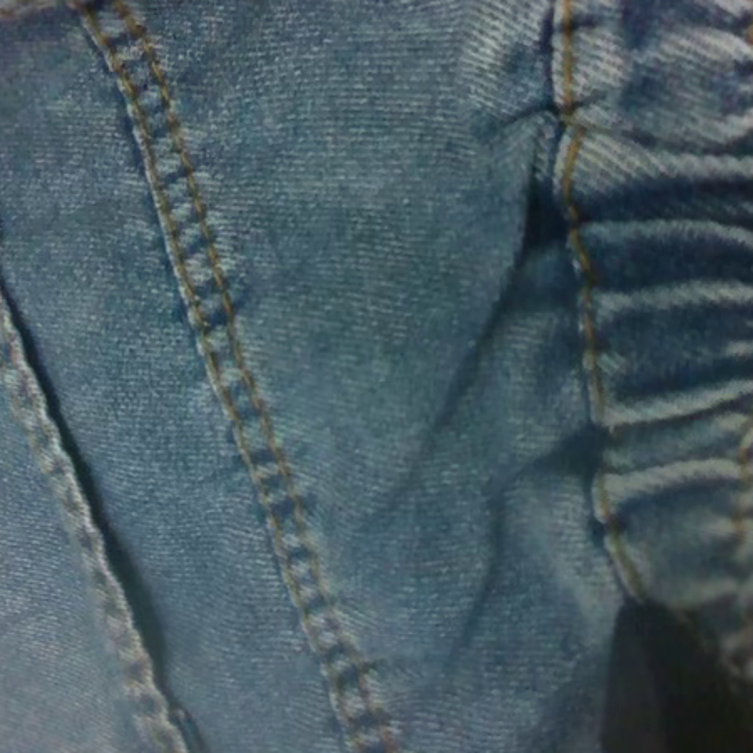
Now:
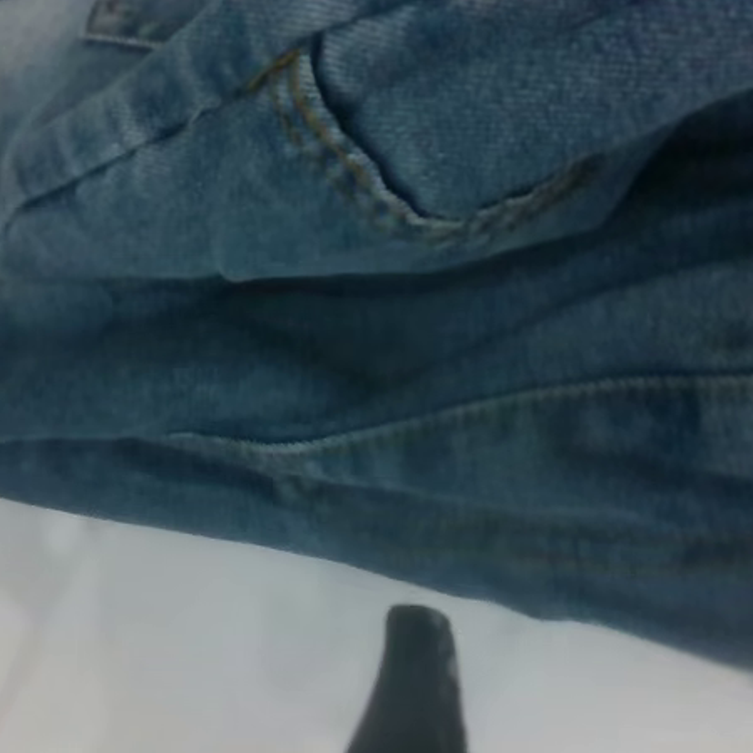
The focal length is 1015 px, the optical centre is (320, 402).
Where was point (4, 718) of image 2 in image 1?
out of view
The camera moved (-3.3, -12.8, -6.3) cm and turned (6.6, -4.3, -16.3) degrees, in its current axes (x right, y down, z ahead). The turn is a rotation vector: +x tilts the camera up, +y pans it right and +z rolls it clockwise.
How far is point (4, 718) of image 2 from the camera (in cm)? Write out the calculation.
In image 1: out of view, so can't triangulate
Depth by eye ~ 35.7 cm
